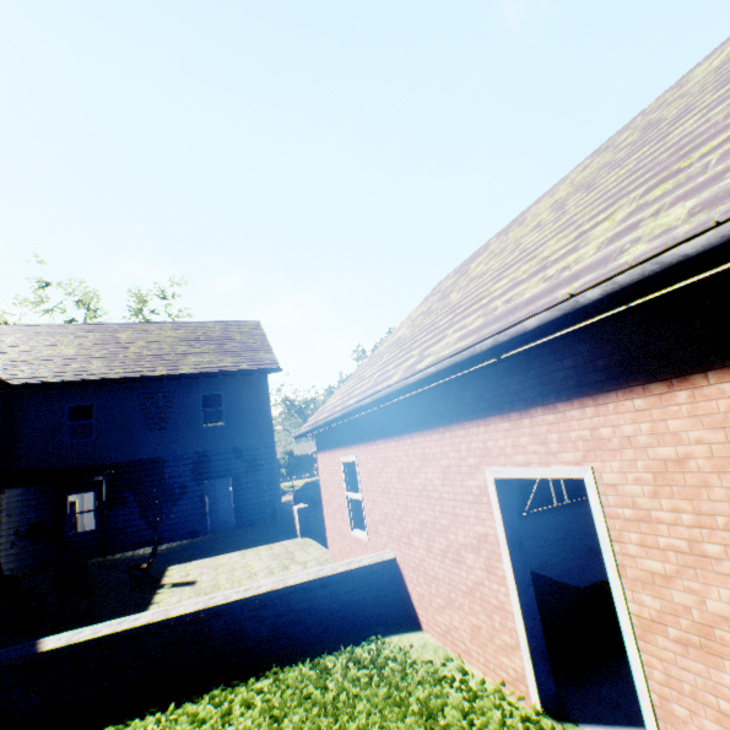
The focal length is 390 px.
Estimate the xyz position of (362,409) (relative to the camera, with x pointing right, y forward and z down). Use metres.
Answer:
(-0.04, 6.07, 0.69)

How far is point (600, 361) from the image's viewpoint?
281 centimetres

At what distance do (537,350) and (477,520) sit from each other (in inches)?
79.6

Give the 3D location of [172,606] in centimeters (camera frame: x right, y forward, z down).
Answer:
(-255, 510, 321)

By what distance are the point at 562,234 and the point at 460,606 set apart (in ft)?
14.5

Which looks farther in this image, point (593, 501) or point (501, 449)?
point (501, 449)

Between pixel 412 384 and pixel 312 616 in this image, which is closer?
pixel 412 384

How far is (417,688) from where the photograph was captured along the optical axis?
3990 mm

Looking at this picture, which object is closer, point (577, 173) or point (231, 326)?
point (577, 173)

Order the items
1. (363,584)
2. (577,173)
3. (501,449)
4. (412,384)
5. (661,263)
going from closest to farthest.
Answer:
1. (661,263)
2. (501,449)
3. (412,384)
4. (363,584)
5. (577,173)

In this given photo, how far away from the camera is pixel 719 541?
220 cm

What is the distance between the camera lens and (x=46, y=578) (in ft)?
40.5

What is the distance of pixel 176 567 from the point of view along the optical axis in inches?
440

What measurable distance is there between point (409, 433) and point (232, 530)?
13.5 meters

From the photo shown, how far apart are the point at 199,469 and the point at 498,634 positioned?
1544cm

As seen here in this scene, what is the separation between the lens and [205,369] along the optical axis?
1780 cm

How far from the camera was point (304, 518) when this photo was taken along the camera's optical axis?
12933mm

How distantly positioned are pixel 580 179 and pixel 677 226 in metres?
5.39

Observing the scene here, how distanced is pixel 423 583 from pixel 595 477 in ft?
11.3

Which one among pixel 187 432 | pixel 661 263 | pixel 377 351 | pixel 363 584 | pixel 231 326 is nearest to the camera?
pixel 661 263

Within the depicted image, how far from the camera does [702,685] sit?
2.31 meters

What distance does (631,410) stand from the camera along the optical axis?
2630 mm

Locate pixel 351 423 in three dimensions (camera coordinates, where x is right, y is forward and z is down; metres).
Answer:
(-0.27, 7.74, 1.18)
